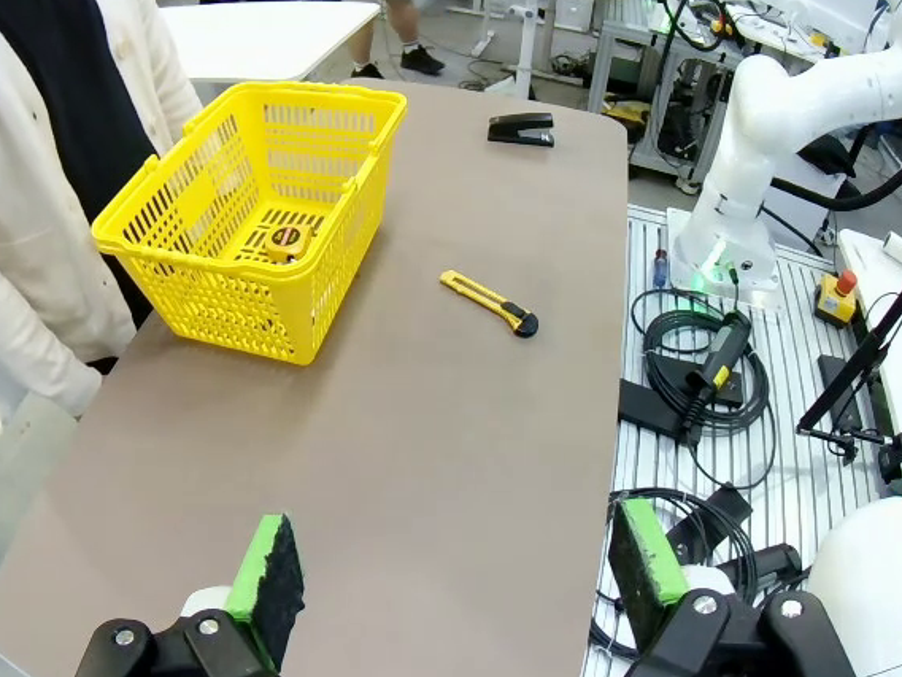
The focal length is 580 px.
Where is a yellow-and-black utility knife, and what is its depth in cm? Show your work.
Position in the image: (520, 318)
Edge pixels: (442, 276), (535, 331)
Size in the image = sqrt((535 - 442)**2 + (331 - 276)**2) = 108 px
Physical size ~ 14.1 cm
Distance = focal length * physical size / size in the image = 580 * 14.1 / 108 = 75.7 cm
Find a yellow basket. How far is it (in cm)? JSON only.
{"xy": [272, 156], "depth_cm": 78.0}
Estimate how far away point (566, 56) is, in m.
3.12
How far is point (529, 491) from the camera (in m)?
0.56
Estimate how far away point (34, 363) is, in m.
0.58
